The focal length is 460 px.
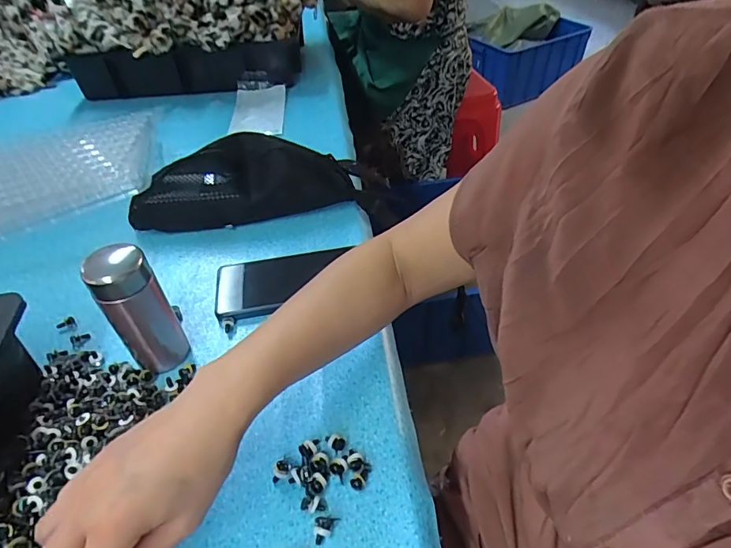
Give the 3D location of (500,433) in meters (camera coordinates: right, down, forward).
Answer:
(0.141, 0.167, 0.481)

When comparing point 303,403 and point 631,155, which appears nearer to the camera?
point 631,155

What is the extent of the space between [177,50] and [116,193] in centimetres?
36.1

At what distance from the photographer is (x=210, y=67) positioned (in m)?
0.84

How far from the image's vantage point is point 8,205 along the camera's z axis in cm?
54.5

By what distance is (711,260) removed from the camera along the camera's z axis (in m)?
0.21

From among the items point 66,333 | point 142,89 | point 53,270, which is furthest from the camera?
point 142,89

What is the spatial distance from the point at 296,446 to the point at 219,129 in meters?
0.67

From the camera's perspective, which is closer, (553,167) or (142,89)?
(553,167)

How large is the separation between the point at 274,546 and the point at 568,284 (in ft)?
0.90

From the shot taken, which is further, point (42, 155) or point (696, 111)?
point (42, 155)

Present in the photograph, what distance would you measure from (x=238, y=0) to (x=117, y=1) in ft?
0.78

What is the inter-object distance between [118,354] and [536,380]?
1.271 ft

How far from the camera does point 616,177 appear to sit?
0.790 ft

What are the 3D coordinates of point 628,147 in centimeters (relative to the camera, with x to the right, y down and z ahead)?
(13.4, -6.5, 23.4)

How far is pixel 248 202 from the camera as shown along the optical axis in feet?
1.94

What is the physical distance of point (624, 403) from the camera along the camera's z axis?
25.6cm

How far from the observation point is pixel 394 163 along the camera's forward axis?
1.64m

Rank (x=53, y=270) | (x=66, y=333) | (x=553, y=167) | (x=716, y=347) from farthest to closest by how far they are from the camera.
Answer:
(x=53, y=270) > (x=66, y=333) > (x=553, y=167) > (x=716, y=347)

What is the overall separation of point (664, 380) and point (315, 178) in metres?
0.47

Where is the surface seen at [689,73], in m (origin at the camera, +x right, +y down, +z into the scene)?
(0.151, -0.094, 0.214)

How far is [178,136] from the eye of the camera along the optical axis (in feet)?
2.61

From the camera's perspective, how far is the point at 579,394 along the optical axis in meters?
0.28
